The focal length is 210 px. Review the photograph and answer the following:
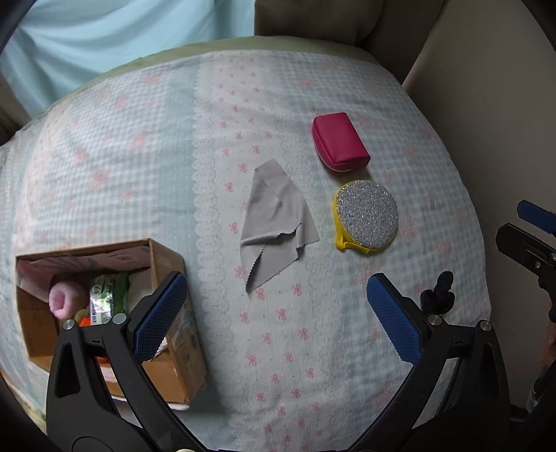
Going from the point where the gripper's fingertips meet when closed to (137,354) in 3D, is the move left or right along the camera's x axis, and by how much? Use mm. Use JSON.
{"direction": "left", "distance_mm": 53}

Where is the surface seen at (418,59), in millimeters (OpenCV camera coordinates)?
(491, -537, 479)

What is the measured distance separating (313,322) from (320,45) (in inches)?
26.83

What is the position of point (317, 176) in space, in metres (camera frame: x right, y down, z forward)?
(0.059, -0.057, 0.323)

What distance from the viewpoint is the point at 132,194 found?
0.284 metres

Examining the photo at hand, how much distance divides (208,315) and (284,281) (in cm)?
11.0

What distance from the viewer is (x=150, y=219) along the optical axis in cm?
27.6

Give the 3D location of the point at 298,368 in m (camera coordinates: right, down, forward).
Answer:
(0.026, 0.204, 0.227)

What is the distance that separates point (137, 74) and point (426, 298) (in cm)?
77.5

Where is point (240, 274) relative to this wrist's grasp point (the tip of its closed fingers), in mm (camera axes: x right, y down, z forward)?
(-49, 45, 137)

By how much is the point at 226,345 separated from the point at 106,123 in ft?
1.599

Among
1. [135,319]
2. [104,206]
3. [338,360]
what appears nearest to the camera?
[135,319]

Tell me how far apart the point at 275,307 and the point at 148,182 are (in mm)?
267

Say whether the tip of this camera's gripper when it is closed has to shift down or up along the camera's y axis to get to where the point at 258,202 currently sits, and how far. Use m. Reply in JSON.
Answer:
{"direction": "up", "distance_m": 0.050}

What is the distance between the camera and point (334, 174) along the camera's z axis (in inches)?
12.86

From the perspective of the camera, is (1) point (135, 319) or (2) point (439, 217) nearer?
(1) point (135, 319)

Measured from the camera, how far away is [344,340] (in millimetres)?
244

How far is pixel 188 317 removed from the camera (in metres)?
0.214

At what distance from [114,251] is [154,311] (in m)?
0.155

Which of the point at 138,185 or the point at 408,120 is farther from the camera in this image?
the point at 408,120

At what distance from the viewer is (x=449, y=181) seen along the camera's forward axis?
343 mm

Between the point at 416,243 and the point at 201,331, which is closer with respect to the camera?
the point at 201,331

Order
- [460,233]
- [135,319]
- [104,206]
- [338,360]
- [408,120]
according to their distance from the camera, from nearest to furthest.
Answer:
[135,319] < [338,360] < [104,206] < [460,233] < [408,120]

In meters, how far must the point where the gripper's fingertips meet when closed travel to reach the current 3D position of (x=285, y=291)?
0.149

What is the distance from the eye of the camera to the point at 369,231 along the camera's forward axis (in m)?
0.280

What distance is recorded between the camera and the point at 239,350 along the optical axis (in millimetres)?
232

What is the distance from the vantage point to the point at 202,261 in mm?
269
